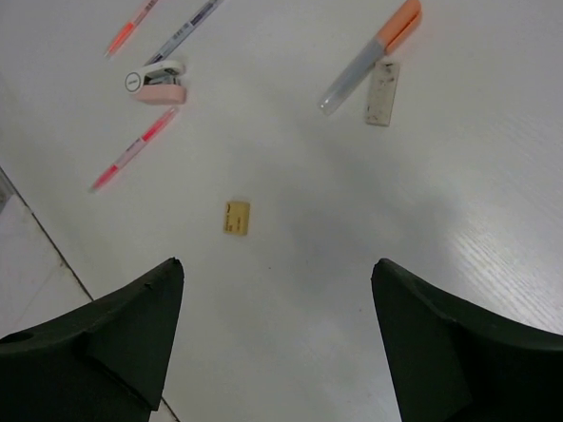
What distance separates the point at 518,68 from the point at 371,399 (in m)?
0.305

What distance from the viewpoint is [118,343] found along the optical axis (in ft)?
0.292

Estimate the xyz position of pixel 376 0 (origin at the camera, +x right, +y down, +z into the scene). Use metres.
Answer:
(0.085, -0.190, 0.334)

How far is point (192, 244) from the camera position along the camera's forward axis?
40.2cm

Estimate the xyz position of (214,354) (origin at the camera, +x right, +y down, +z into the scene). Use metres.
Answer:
(-0.070, 0.151, 0.391)

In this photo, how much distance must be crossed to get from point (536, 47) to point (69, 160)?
50.4cm

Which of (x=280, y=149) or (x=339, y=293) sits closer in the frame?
(x=339, y=293)

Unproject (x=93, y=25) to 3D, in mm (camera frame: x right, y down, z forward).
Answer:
(-230, -228, 457)

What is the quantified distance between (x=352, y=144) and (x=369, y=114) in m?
0.031

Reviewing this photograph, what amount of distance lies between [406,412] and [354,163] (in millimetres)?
254

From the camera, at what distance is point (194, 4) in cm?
40.4

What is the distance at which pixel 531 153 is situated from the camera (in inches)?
11.42

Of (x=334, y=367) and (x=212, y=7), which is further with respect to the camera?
(x=212, y=7)

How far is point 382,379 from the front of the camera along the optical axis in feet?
1.080

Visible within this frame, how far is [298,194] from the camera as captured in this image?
0.360 meters

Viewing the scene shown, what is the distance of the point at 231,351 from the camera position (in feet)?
1.259

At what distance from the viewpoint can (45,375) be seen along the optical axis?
0.062 metres

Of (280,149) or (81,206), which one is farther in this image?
(81,206)

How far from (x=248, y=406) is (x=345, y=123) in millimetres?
295

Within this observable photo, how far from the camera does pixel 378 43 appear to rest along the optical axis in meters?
0.315

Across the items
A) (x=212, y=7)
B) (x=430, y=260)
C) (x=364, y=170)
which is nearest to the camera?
(x=430, y=260)

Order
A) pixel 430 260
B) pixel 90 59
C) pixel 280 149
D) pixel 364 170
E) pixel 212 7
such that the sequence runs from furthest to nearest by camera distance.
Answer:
pixel 90 59
pixel 212 7
pixel 280 149
pixel 364 170
pixel 430 260

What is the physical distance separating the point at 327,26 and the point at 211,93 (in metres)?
0.135
